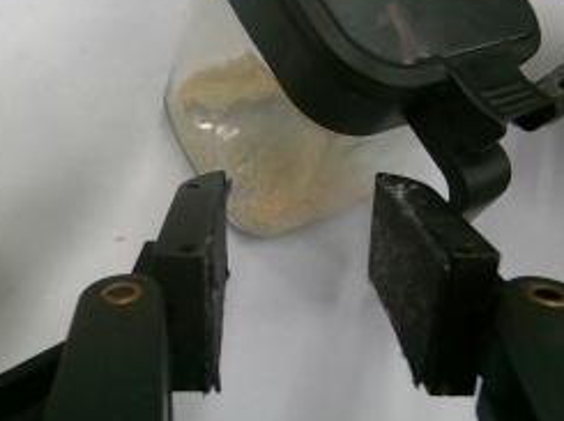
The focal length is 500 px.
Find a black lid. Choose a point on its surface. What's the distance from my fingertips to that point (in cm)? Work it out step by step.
Where the fingertips would meet: pixel (295, 216), depth ≈ 11.2 cm
Black lid: pixel (360, 5), depth ≈ 11.0 cm
Ahead = object depth - fingertip depth = 11.0 - 11.2 = -0.2 cm
Right of the fingertips ≈ 1.4 cm
Down from the fingertips ≈ -4.6 cm
Total distance = sqrt(ahead^2 + right^2 + down^2) = sqrt((-0.2)^2 + 1.4^2 + (-4.6)^2) = 4.8 cm
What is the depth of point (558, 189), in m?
0.246
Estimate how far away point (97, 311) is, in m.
0.070
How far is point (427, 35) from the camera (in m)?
0.112
